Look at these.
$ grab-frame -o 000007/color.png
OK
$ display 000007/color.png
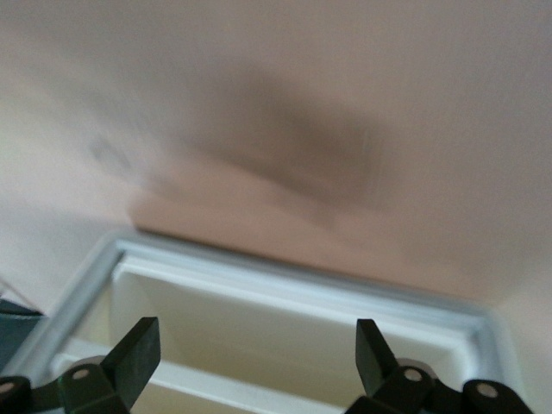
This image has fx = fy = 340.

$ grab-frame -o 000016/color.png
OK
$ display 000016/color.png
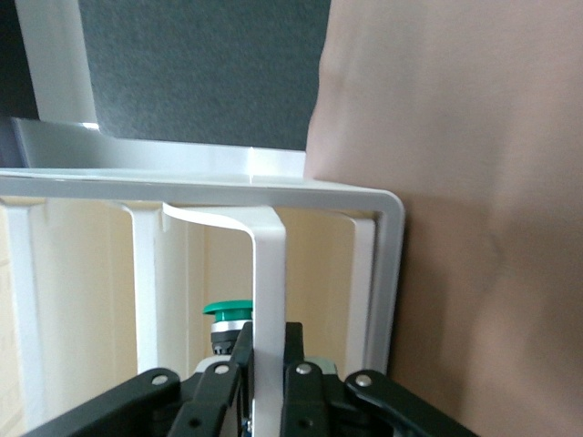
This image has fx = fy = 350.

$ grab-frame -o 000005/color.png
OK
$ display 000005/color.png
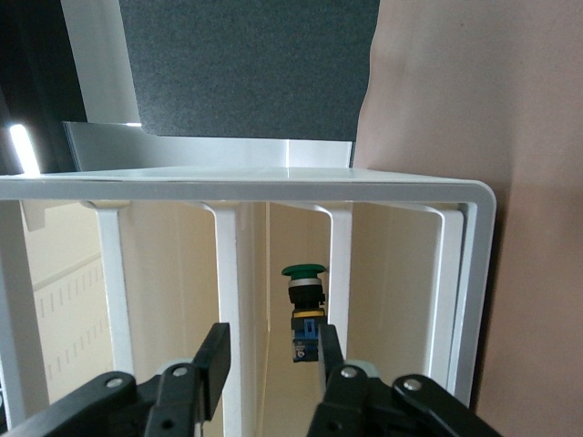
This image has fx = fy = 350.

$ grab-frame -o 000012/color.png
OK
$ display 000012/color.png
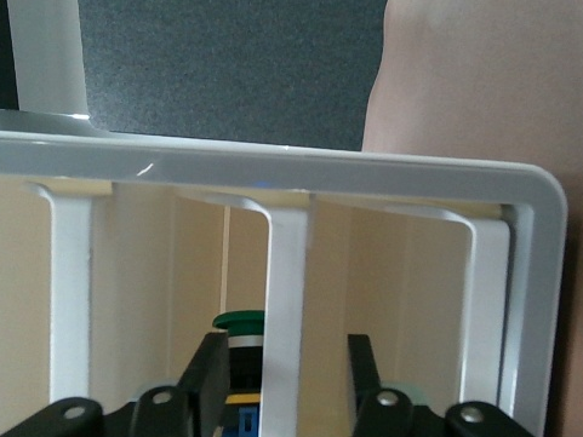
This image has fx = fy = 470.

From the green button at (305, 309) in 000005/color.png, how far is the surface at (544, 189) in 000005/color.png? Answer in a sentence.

Measured in 3D, the distance from the green button at (305, 309) in 000005/color.png to the surface at (544, 189) in 000005/color.png is 19 cm.

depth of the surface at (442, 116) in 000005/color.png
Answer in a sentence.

From the lens, the surface at (442, 116) in 000005/color.png is about 28 cm away.

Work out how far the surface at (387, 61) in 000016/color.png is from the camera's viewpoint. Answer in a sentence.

The camera is separated from the surface at (387, 61) in 000016/color.png by 27 cm.

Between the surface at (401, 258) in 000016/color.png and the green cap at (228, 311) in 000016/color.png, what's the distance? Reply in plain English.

Straight-line distance, the surface at (401, 258) in 000016/color.png to the green cap at (228, 311) in 000016/color.png: 11 cm.

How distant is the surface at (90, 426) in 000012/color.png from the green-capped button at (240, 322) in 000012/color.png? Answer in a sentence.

Going straight from the green-capped button at (240, 322) in 000012/color.png to the surface at (90, 426) in 000012/color.png covers 13 cm.

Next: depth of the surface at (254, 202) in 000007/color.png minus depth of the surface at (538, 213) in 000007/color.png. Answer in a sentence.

Taking the surface at (538, 213) in 000007/color.png as the reference, the surface at (254, 202) in 000007/color.png is farther away by 5 cm.

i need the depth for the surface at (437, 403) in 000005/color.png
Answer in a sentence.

The image puts the surface at (437, 403) in 000005/color.png at a depth of 10 cm.

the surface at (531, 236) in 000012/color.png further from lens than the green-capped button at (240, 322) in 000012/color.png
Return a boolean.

false

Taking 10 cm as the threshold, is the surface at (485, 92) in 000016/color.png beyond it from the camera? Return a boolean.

true

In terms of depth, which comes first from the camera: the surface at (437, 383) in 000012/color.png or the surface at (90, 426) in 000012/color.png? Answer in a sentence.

Between the surface at (437, 383) in 000012/color.png and the surface at (90, 426) in 000012/color.png, the one closer to the camera is the surface at (90, 426) in 000012/color.png.

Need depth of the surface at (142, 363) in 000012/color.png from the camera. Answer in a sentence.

The range from the camera to the surface at (142, 363) in 000012/color.png is 21 cm.

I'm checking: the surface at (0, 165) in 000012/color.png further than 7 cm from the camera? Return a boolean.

true

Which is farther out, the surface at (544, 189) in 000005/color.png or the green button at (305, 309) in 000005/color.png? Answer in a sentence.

Between the surface at (544, 189) in 000005/color.png and the green button at (305, 309) in 000005/color.png, the greater distance from the camera belongs to the green button at (305, 309) in 000005/color.png.

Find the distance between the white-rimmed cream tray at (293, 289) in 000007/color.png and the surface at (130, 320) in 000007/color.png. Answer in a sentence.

Going straight from the white-rimmed cream tray at (293, 289) in 000007/color.png to the surface at (130, 320) in 000007/color.png covers 14 cm.

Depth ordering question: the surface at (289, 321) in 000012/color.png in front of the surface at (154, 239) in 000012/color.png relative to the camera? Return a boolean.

true

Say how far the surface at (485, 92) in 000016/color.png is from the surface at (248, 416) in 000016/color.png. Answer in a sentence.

distance from the surface at (485, 92) in 000016/color.png to the surface at (248, 416) in 000016/color.png is roughly 17 cm

